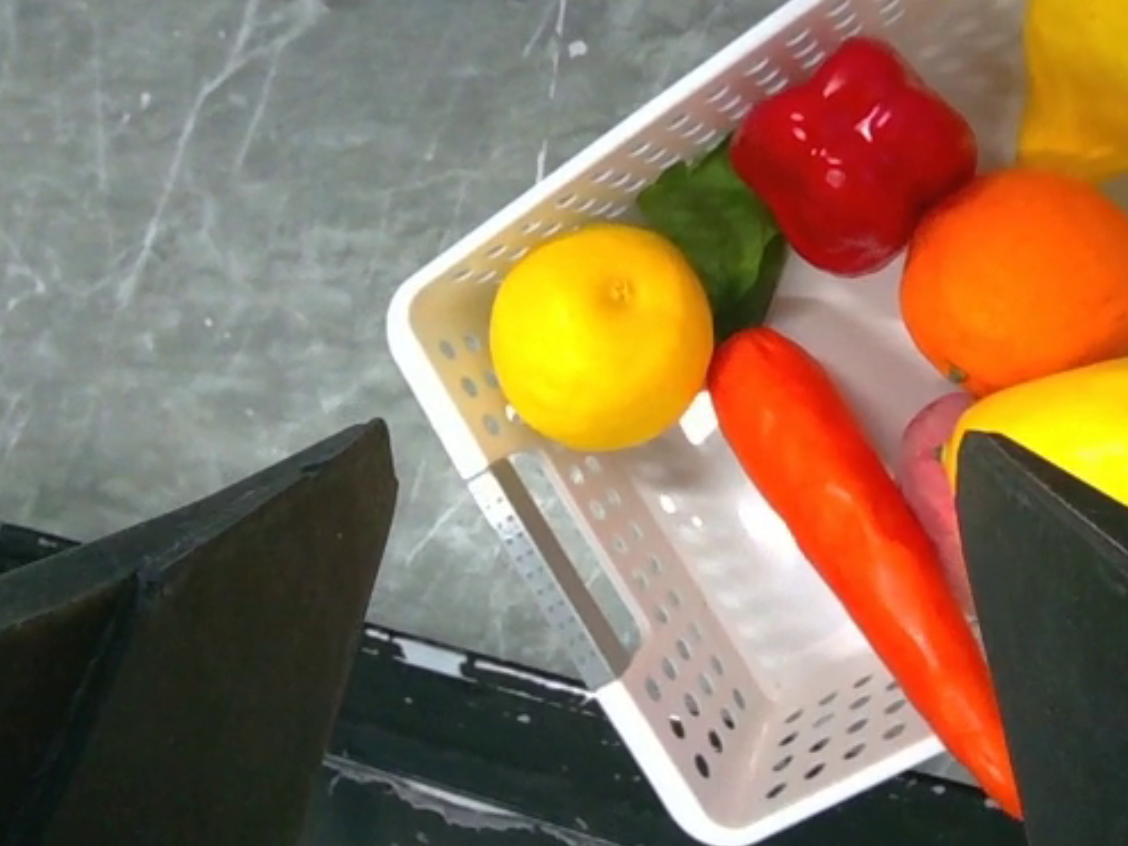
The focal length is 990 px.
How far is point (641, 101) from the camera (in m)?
0.383
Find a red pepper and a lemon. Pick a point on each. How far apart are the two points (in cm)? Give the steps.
Red pepper: at (853, 151), depth ≈ 28.1 cm
Lemon: at (598, 327), depth ≈ 30.9 cm
Gap across the image ≈ 9.1 cm
Depth gap = 30.9 - 28.1 = 2.8 cm
Distance = sqrt(gap across the image^2 + depth gap^2) = sqrt(9.1^2 + 2.8^2) = 9.5 cm
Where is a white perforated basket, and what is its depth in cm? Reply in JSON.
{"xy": [764, 721], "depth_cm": 37.1}
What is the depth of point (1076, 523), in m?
0.101
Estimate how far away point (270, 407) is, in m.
0.435
